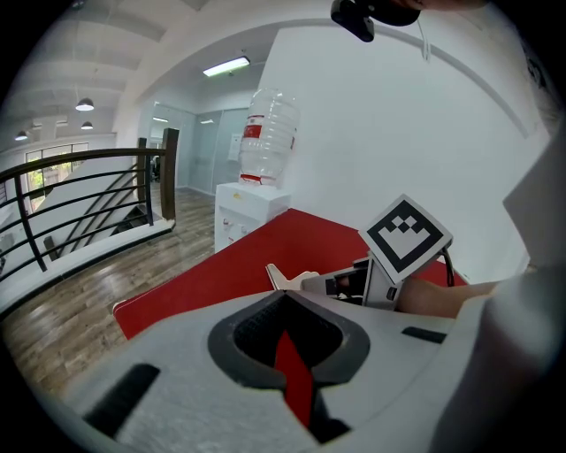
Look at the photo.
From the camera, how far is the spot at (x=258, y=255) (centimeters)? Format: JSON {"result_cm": 31.7}
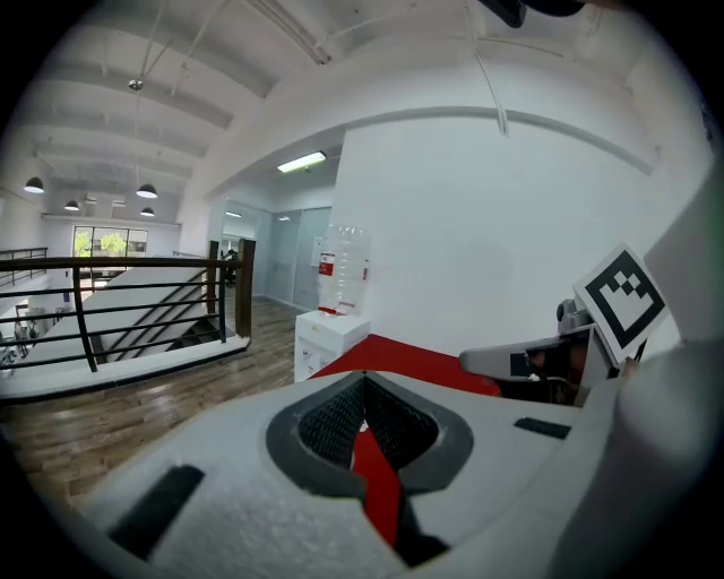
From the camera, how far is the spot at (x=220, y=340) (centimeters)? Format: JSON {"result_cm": 164.0}
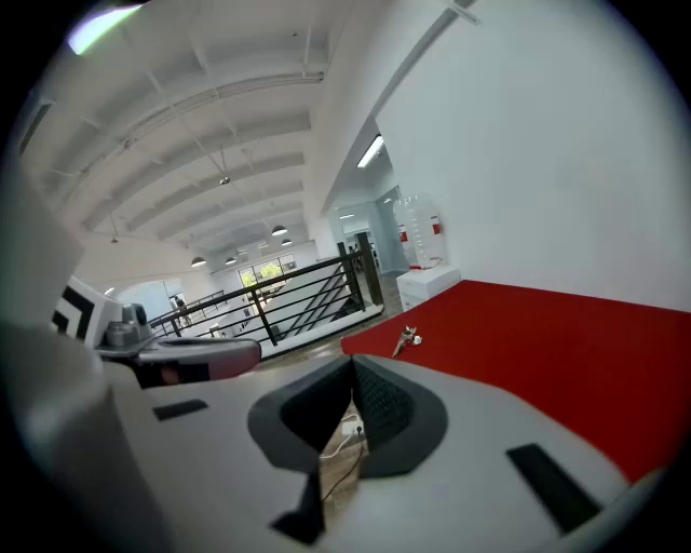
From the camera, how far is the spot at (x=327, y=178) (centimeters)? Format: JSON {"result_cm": 256.0}
